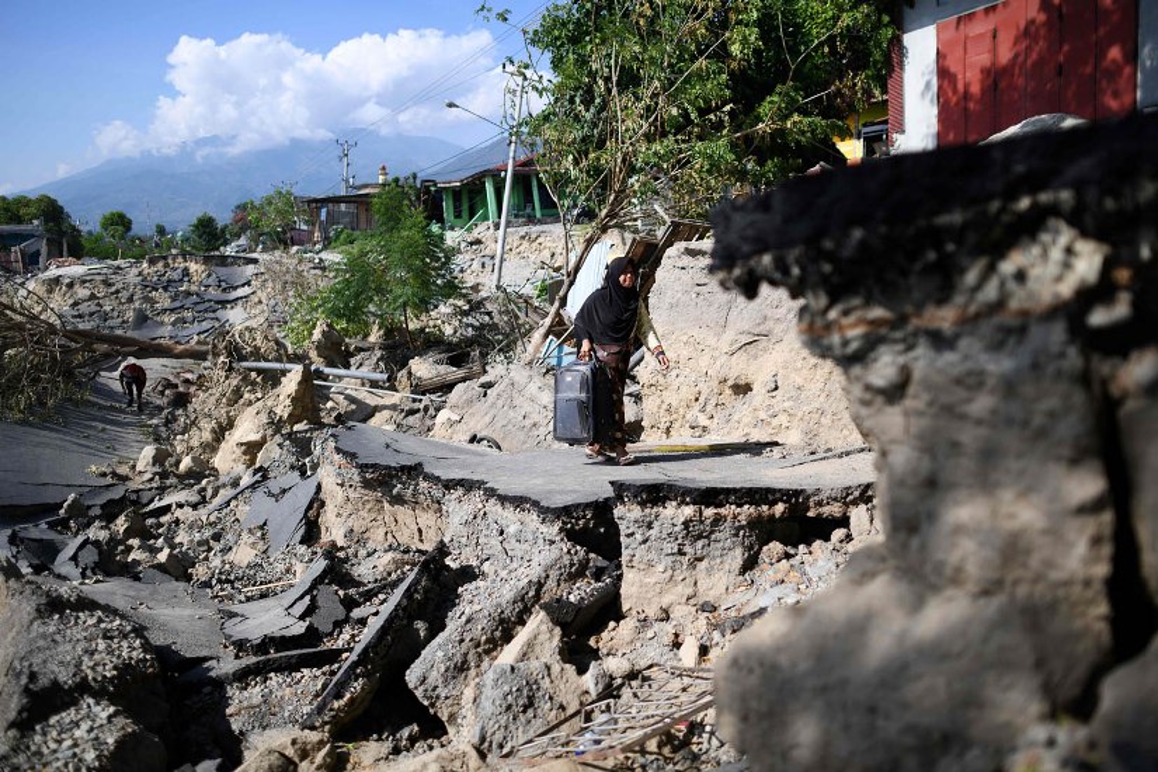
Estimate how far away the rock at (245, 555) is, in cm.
814.5
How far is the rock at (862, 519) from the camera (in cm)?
536.7
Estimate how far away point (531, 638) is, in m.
5.02
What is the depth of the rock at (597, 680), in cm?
490.6
